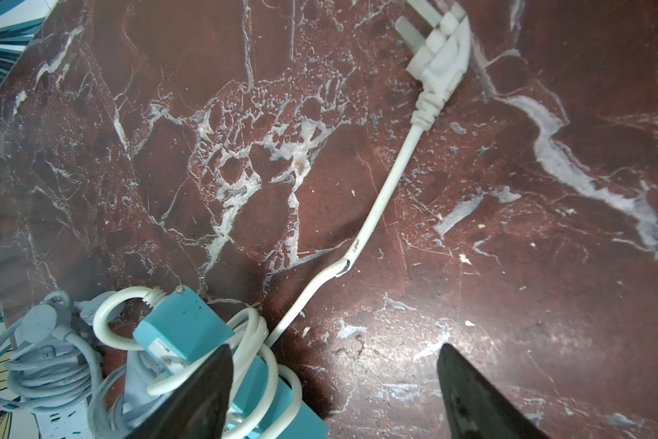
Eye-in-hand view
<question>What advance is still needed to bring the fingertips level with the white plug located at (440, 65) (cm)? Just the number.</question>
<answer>9.5</answer>
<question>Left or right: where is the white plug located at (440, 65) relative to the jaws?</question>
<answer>right</answer>
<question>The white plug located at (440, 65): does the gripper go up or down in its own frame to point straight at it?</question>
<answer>up</answer>
